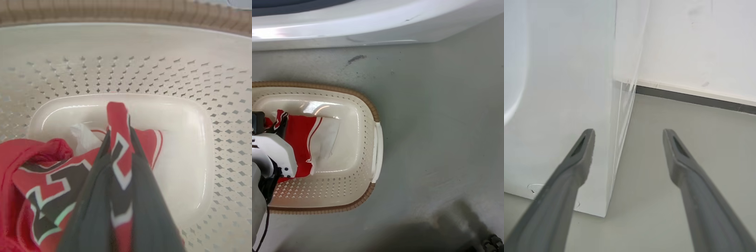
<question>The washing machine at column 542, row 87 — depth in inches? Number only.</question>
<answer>6.6</answer>
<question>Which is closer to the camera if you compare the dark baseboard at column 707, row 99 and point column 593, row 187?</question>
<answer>point column 593, row 187</answer>
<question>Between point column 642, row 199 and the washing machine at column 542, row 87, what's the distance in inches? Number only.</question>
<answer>16.0</answer>
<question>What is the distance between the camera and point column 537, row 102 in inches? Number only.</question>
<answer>7.3</answer>
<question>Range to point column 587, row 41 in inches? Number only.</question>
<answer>5.2</answer>
